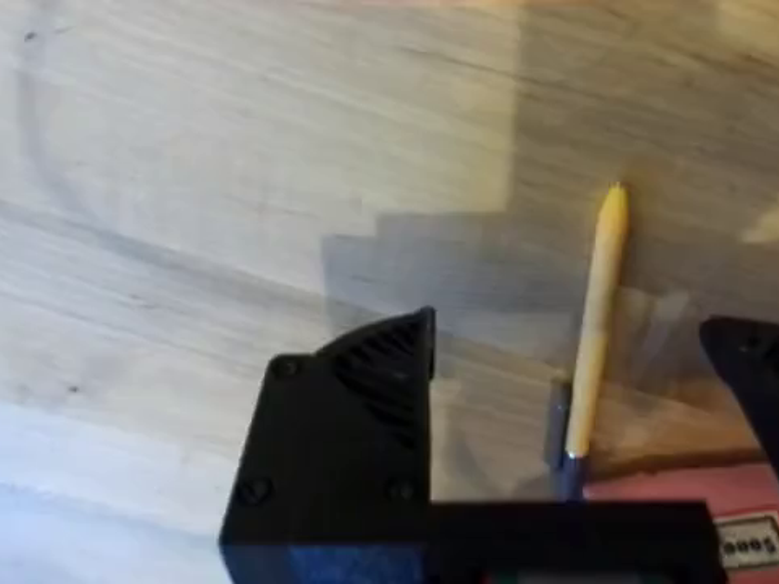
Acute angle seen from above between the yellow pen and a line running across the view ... 89°
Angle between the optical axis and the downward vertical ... 22°
